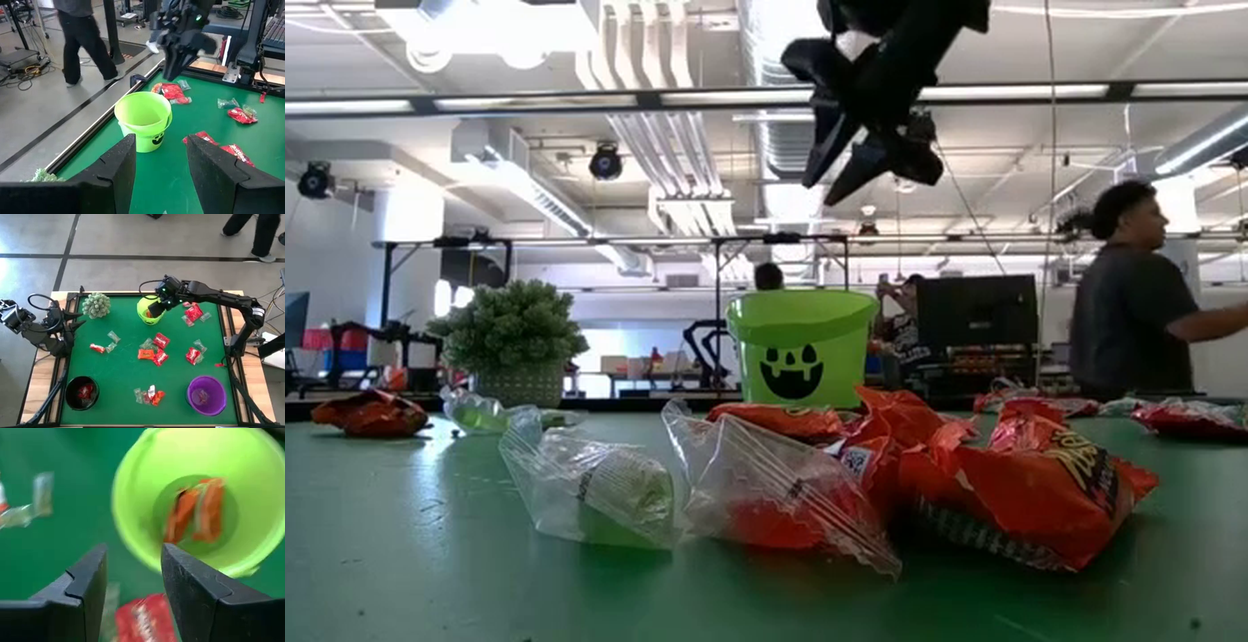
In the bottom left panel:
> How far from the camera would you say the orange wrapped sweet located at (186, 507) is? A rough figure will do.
Around 11in.
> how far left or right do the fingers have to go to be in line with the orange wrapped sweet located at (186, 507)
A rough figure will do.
Right by 3in.
